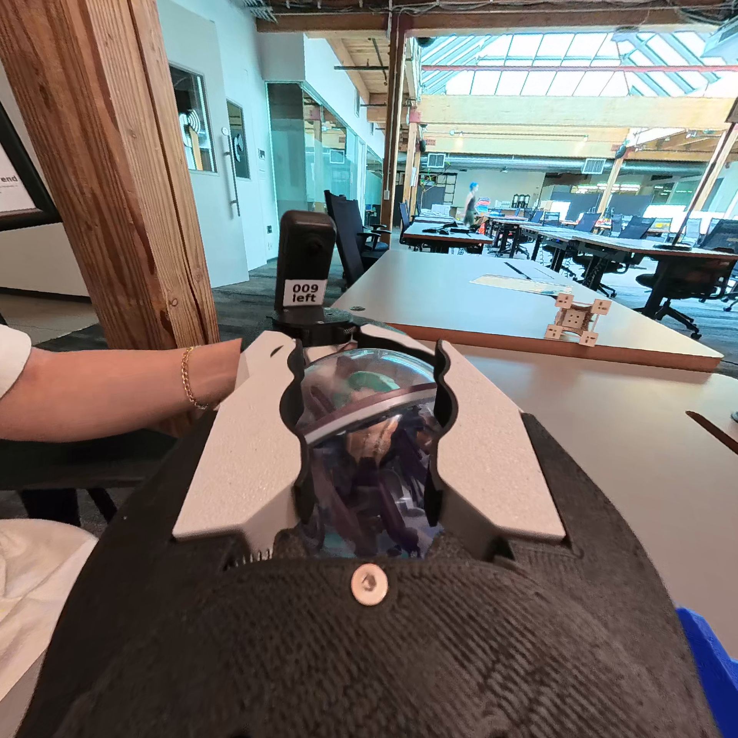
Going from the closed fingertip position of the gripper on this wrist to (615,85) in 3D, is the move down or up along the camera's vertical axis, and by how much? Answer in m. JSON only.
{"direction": "up", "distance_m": 4.402}

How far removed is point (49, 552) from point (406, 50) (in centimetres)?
625.9

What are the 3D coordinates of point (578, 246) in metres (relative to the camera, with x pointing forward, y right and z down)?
(3.447, 2.330, -1.359)

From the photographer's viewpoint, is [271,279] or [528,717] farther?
[271,279]

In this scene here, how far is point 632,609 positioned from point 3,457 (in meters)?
0.54

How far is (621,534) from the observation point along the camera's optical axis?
0.199ft

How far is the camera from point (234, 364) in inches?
12.67

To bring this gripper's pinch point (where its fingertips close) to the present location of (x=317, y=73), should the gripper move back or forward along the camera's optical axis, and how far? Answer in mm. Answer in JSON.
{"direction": "forward", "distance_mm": 4526}

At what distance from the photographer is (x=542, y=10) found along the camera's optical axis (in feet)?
11.94

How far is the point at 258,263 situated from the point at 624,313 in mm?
4849

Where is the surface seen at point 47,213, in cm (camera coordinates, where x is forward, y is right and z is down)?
(52.2, -54.1, -26.3)

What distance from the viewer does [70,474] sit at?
0.33m

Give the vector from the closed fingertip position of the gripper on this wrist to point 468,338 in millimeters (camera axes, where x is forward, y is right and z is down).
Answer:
(464, 199, -47)

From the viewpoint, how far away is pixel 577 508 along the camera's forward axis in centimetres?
6.5

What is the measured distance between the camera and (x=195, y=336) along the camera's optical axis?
74.8 cm

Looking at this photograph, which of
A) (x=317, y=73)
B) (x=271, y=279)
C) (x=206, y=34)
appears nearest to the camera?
(x=206, y=34)

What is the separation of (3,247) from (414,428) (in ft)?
13.87

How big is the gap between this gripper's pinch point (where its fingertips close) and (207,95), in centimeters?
422.8

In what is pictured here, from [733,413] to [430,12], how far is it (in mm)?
5582

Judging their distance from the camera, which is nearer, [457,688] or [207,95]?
[457,688]

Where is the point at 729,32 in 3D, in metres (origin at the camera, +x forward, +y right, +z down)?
(3.220, 3.751, -3.495)

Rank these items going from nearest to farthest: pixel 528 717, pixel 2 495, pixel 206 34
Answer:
1. pixel 528 717
2. pixel 2 495
3. pixel 206 34

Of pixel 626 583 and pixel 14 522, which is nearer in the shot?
pixel 626 583

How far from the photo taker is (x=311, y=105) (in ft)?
16.02

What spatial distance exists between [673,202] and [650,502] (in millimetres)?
7150

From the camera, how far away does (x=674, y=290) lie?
276.2cm

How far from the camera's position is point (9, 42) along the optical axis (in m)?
0.47
